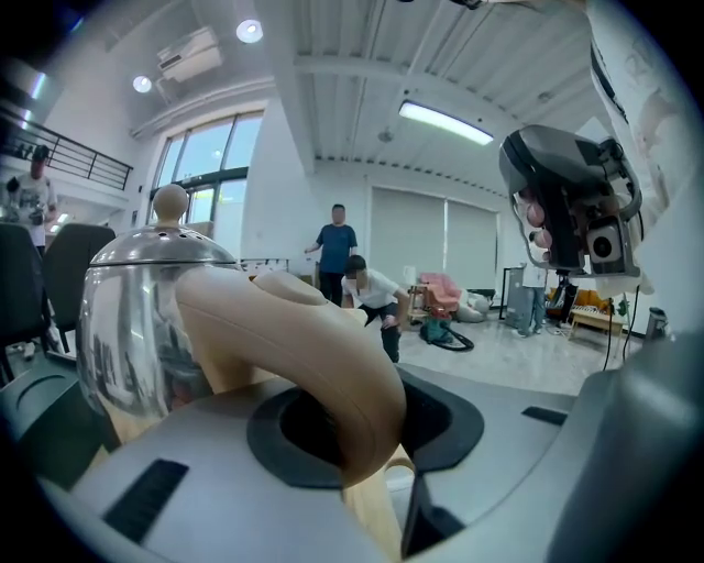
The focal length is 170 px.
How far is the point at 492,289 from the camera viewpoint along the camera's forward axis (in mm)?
3712

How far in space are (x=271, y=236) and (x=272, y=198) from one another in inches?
28.61

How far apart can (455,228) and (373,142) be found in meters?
2.612

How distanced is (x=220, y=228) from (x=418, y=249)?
428.0cm

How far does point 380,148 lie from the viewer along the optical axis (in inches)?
95.25

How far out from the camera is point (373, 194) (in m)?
3.092

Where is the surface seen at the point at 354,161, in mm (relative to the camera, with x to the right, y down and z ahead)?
(-7, -2364, 2829)

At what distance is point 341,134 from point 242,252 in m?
2.625

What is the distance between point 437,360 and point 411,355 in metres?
0.299

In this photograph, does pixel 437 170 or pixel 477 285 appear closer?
pixel 437 170

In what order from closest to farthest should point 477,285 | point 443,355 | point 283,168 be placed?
point 443,355
point 283,168
point 477,285

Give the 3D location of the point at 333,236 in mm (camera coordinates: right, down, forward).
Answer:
(-307, -650, 2343)

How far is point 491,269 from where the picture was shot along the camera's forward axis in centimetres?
374.7

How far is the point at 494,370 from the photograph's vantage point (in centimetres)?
133.0

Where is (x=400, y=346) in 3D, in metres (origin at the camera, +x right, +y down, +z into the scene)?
(0.607, 0.866, 2.076)

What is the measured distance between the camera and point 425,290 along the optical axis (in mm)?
2873

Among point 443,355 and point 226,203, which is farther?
point 226,203

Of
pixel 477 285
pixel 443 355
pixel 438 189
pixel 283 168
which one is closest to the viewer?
pixel 443 355

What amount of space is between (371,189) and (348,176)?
517 mm

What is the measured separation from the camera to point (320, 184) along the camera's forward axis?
2831 millimetres

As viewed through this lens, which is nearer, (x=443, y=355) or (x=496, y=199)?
(x=443, y=355)

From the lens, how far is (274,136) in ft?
8.001

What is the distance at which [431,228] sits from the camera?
3381mm
